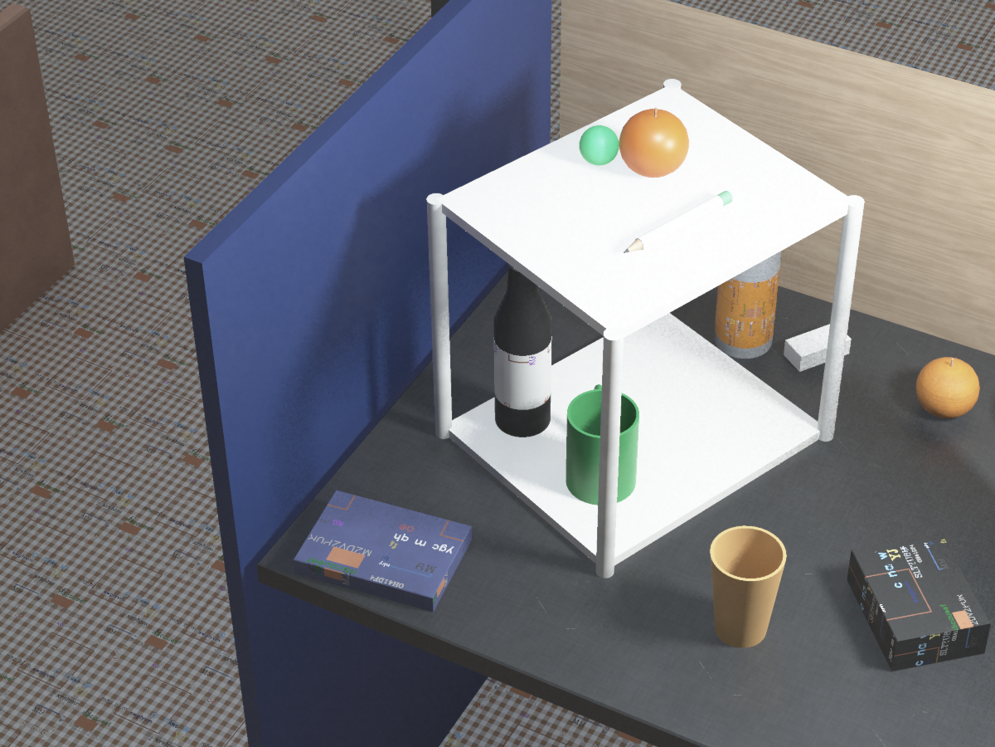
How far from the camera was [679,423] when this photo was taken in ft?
7.600

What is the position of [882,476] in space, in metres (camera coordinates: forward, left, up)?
(2.270, -0.405, -0.108)

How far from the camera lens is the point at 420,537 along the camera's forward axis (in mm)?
2179

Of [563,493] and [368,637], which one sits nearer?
[563,493]

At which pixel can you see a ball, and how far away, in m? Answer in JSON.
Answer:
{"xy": [599, 145], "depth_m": 2.128}

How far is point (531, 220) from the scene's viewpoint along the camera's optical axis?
209.0cm

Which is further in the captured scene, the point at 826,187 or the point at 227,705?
the point at 227,705

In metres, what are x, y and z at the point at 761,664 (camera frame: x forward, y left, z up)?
(2.079, -0.254, -0.280)

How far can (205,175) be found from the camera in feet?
12.636

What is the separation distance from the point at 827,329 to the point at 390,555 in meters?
0.585

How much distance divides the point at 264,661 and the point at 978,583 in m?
0.751

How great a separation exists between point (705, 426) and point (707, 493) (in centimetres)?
10.2

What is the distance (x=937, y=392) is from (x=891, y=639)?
35.0 centimetres

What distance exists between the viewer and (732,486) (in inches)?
88.48

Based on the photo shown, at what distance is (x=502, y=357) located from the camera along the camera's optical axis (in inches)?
88.11

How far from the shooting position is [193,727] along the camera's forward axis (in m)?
2.915

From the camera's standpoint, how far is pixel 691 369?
2.381 m
